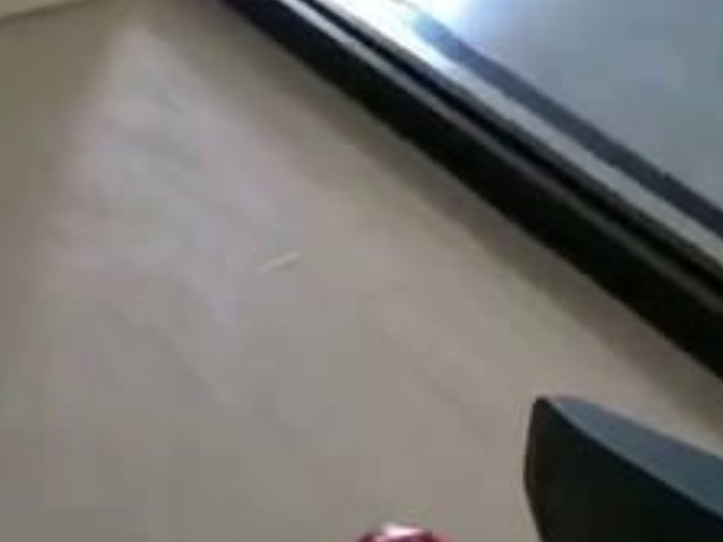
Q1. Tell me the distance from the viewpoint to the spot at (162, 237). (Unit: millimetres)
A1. about 309 mm

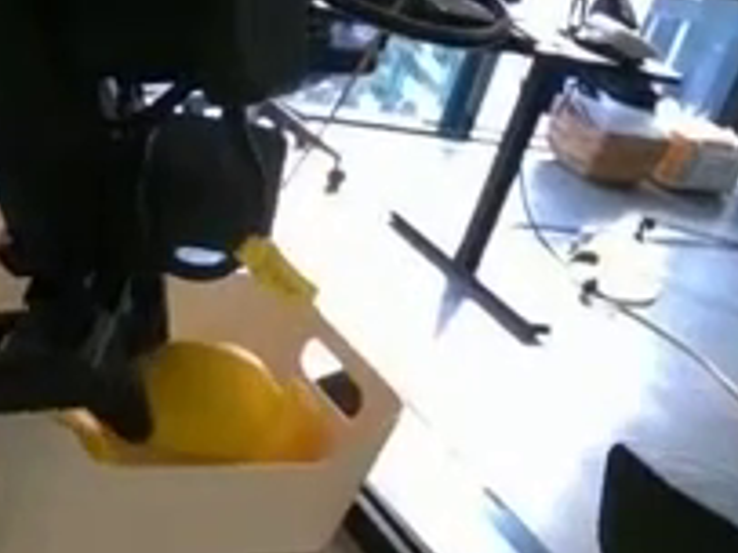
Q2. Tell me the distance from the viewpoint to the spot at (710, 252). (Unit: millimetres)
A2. about 4747 mm

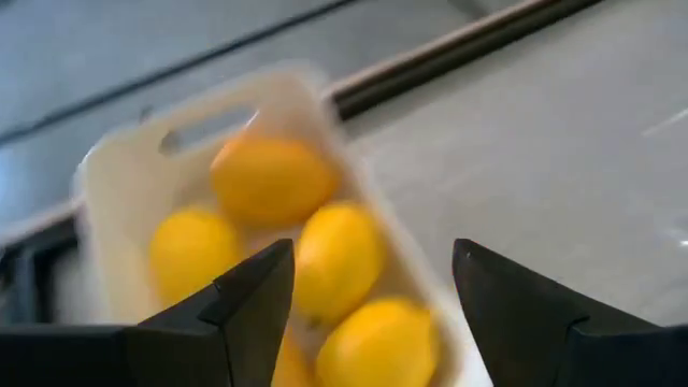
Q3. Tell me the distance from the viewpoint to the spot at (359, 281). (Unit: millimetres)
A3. about 175 mm

